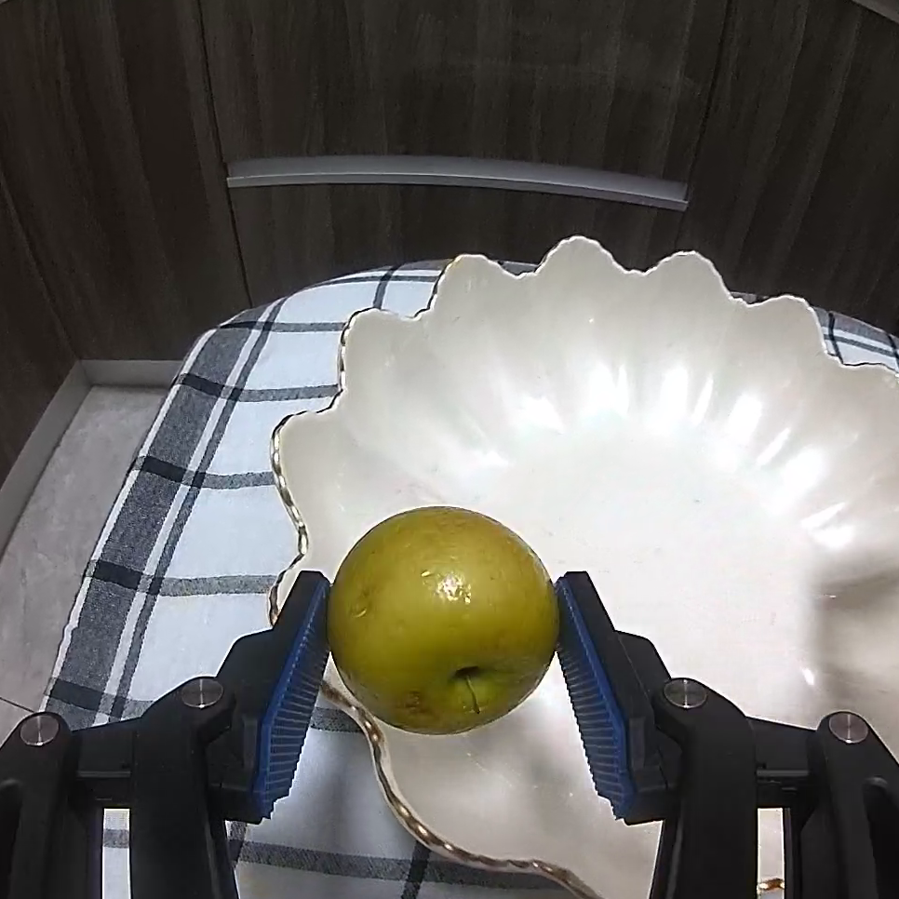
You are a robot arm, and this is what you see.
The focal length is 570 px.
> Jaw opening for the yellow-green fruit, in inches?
1.8 inches
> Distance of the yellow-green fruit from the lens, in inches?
3.9 inches
